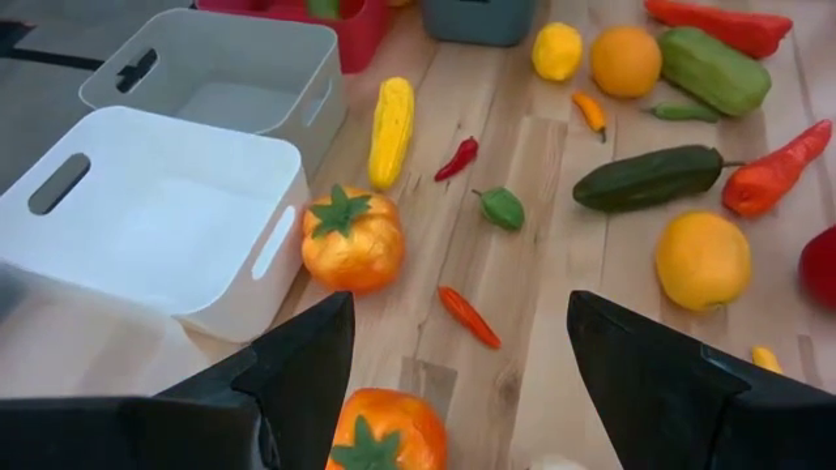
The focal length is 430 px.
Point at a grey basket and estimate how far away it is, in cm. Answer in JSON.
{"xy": [224, 65], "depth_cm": 44.8}
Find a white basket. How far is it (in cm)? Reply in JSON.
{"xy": [144, 208], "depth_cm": 38.0}
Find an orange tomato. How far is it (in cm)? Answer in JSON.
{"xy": [379, 435], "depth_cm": 21.7}
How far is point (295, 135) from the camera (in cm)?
34.1
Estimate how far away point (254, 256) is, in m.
0.268
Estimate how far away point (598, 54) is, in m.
0.408
